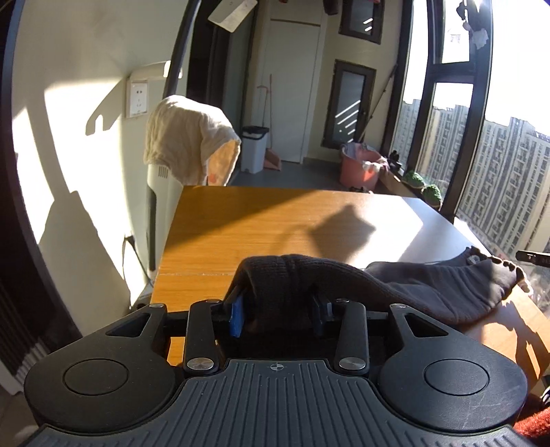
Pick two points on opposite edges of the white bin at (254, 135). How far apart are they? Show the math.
Actual size ≈ 41.2 cm
Edge pixels: (249, 172), (256, 126)
Size in pixels = √((256 − 249)² + (172 − 126)²) = 47 px
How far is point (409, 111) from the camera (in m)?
2.106
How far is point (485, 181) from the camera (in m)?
1.090
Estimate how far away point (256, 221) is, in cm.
40.9
